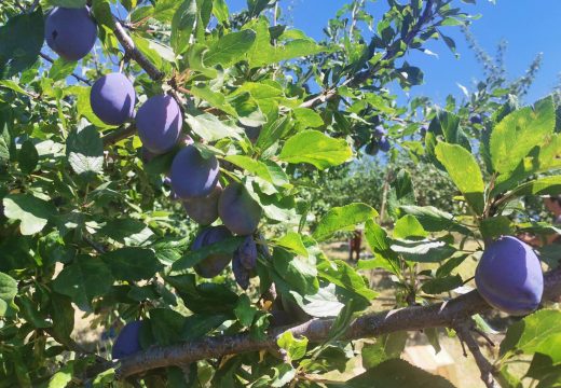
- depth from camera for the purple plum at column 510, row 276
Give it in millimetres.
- 401 millimetres
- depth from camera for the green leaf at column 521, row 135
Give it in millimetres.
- 416 millimetres
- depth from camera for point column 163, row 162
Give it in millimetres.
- 508 millimetres
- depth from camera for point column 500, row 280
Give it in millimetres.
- 403 millimetres
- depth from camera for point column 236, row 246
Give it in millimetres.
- 476 millimetres
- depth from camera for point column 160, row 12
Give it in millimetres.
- 549 millimetres
